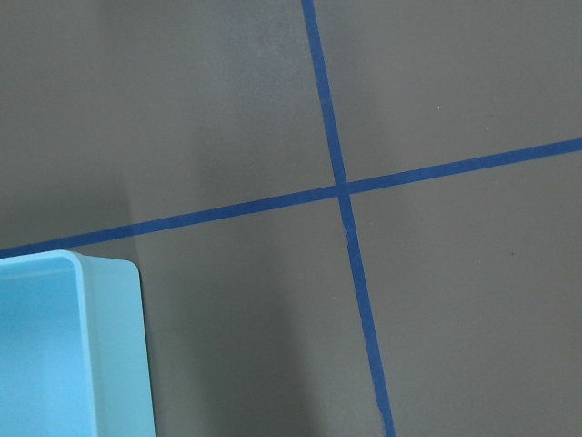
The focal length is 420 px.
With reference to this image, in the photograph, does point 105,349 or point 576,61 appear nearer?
point 105,349

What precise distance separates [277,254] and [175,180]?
0.376 feet

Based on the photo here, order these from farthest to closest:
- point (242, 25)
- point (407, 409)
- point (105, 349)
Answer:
point (242, 25) > point (407, 409) > point (105, 349)

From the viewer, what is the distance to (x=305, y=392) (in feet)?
1.18

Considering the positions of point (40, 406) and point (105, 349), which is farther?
point (40, 406)

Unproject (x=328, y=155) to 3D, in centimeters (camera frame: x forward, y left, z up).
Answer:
(37.2, -3.3, 5.5)

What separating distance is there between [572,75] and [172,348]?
1.386 feet

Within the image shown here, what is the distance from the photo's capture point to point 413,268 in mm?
360

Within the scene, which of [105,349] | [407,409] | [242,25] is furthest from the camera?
[242,25]

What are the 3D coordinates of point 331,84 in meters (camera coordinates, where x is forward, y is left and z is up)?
(0.376, -0.036, 0.119)

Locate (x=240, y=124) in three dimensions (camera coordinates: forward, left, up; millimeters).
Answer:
(379, 46, 84)

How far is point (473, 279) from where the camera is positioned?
35.6 cm

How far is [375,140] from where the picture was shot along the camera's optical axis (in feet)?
1.21

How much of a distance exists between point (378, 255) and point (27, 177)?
329 mm

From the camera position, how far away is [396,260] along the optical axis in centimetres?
36.1

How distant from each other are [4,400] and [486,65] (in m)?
0.52

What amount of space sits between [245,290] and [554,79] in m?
0.33

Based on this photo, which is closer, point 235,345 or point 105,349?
point 105,349

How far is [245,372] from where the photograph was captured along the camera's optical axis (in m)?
0.36

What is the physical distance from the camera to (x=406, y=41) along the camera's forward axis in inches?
14.75

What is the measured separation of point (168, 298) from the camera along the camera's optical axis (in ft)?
1.22

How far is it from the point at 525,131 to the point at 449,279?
143 mm

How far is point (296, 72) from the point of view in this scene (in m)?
0.38
